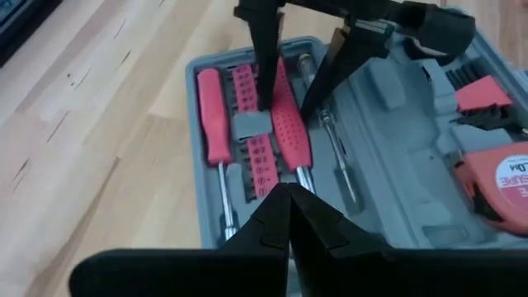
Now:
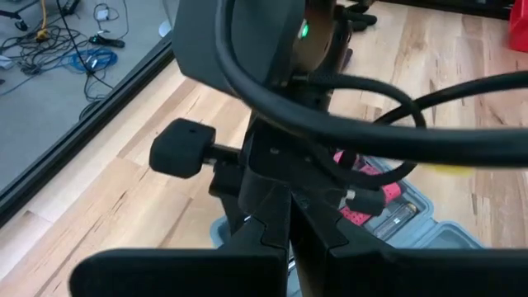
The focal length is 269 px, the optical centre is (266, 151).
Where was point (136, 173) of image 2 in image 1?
[43, 132]
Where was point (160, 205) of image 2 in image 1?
[77, 172]
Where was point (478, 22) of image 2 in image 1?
out of view
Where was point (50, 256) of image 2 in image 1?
out of view
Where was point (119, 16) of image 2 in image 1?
out of view
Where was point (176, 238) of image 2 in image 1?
[101, 214]
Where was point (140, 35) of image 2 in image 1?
out of view
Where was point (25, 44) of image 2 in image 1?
out of view
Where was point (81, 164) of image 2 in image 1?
out of view
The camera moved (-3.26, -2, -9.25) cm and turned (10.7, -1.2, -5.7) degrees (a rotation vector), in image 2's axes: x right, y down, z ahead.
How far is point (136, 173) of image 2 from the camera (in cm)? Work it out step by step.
Same point in image 1: (43, 132)
Lens distortion: small
Corrected for the turn = (43, 132) rotated by (-10.7, 1.2, 5.7) degrees = (53, 161)
Parallax in x = 53 − 136 = -83 px
Pixels from centre = 53 − 266 = -213 px
Depth = (focal length × move right − pixels from centre × move ahead) / parallax = (269 × (-3.26) − (-213) × (-9.25)) / (-83) = (-876.94 − 1970.25) / (-83) = -2847.19 / (-83) = 34.3 cm
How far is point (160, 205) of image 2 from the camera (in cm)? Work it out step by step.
Same point in image 1: (77, 172)
Lens distortion: small
Corrected for the turn = (77, 172) rotated by (-10.7, 1.2, 5.7) degrees = (77, 204)
Parallax in x = 77 − 160 = -83 px
Pixels from centre = 77 − 266 = -189 px
Depth = (focal length × move right − pixels from centre × move ahead) / parallax = (269 × (-3.26) − (-189) × (-9.25)) / (-83) = (-876.94 − 1748.25) / (-83) = -2625.19 / (-83) = 31.6 cm
